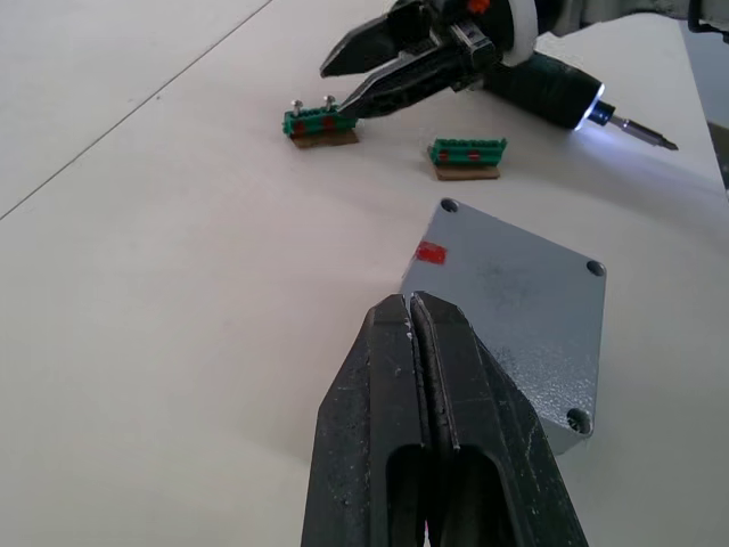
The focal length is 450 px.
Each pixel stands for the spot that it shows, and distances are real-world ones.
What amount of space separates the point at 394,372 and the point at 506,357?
0.262 feet

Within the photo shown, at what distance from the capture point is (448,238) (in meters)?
0.161

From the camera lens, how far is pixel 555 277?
0.160 metres

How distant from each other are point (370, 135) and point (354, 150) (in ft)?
0.059

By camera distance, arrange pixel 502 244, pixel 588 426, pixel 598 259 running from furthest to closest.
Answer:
pixel 598 259 > pixel 502 244 > pixel 588 426

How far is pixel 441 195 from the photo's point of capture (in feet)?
0.798

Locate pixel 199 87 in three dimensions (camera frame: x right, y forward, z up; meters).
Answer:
(-0.099, 0.266, 0.110)

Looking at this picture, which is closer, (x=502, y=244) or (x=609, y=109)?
(x=502, y=244)

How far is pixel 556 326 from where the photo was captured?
0.482ft

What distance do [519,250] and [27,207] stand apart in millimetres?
209

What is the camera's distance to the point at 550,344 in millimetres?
142

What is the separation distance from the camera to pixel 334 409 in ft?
0.208

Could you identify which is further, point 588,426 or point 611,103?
point 611,103

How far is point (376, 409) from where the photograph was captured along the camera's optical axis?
61mm

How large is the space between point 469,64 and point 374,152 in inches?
2.67

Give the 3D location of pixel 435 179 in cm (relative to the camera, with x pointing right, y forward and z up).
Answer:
(3.9, 24.9, 5.1)

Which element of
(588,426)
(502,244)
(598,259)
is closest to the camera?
(588,426)

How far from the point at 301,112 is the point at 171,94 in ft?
0.269

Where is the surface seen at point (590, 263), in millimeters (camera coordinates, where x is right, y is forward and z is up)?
(84, 168, 3)

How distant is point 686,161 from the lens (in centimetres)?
30.0

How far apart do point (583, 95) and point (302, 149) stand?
0.177m

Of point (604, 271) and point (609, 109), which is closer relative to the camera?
point (604, 271)

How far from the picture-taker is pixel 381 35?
0.814 feet
